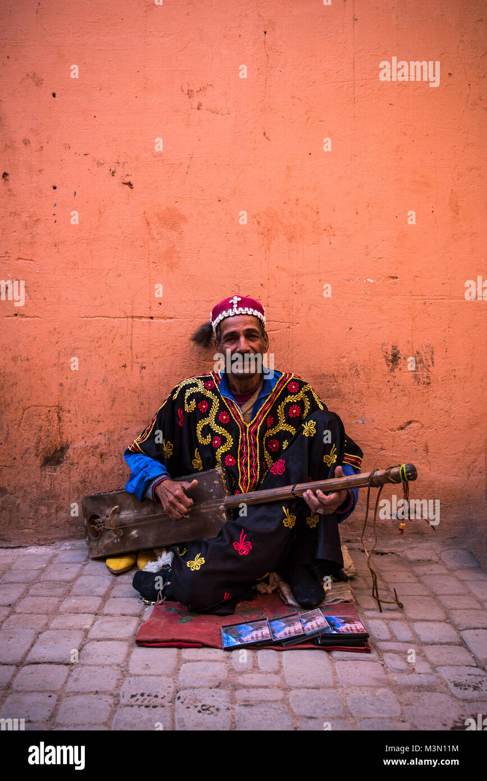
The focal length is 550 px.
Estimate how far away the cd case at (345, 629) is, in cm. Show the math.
Edges: (314, 639), (368, 642)
Real size across the line of sight ≈ 23.5 cm
Size in the image = √((368 − 314)² + (642 − 639)²) = 54 px
Distance from the camera = focal length × real size / size in the image = 550 × 23.5 / 54 = 239.4 cm
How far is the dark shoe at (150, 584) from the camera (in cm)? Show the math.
Edges: (132, 584), (170, 584)
Real size across the line of sight ≈ 20.1 cm
Size in the image = 170 − 132 = 38 px
Distance from the camera = focal length × real size / size in the image = 550 × 20.1 / 38 = 290.9 cm
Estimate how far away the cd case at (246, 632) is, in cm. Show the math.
Edges: (221, 639), (270, 630)
Real size across the line of sight ≈ 22.3 cm
Size in the image = √((270 − 221)² + (639 − 630)²) = 50 px
Distance from the camera = focal length × real size / size in the image = 550 × 22.3 / 50 = 245.3 cm
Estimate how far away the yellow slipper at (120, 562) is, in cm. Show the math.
Edges: (105, 564), (136, 557)
Real size across the line of sight ≈ 18.5 cm
Size in the image = √((136 − 105)² + (564 − 557)²) = 32 px
Distance from the camera = focal length × real size / size in the image = 550 × 18.5 / 32 = 318.0 cm
